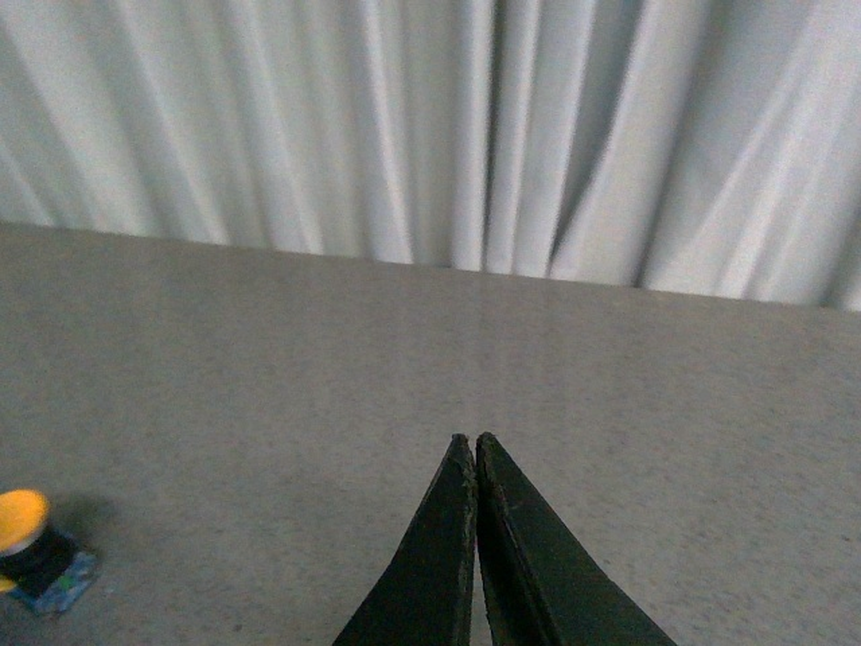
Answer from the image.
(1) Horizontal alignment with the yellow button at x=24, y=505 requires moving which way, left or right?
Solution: left
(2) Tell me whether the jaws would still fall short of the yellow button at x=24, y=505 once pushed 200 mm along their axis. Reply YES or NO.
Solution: NO
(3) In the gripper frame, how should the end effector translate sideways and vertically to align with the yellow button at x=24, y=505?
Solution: left: 226 mm; down: 154 mm
